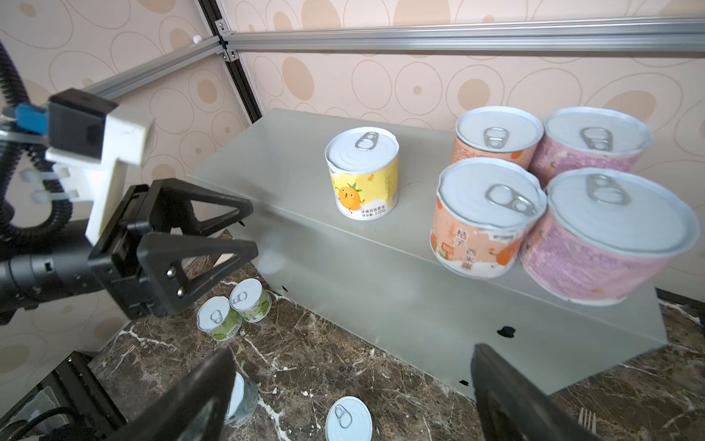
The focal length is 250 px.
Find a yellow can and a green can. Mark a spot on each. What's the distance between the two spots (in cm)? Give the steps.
Yellow can: at (363, 150), depth: about 24.8 cm
Green can: at (219, 320), depth: about 53.4 cm
Difference across the image: about 40.4 cm
Depth difference = 53.4 - 24.8 = 28.6 cm
Total distance = sqrt(difference across the image^2 + depth difference^2) = sqrt(40.4^2 + 28.6^2) = 49.5 cm
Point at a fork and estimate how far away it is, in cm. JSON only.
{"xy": [588, 417], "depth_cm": 39.9}
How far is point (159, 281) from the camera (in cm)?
17.8
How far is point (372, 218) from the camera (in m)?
0.268
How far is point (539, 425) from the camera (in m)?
0.059
